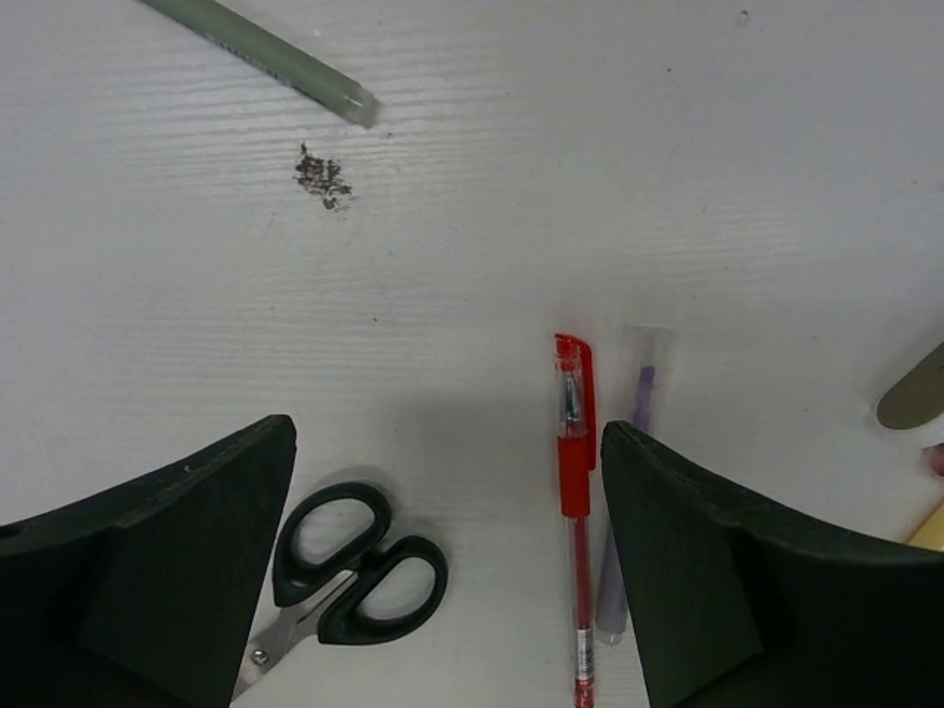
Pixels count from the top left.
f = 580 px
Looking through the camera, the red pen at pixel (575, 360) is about 0.193 meters away.
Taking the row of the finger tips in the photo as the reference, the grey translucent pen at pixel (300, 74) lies above it.
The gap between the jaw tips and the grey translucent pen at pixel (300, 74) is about 0.119 meters.
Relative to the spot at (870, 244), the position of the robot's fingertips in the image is lower.
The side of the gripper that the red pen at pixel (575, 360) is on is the right.
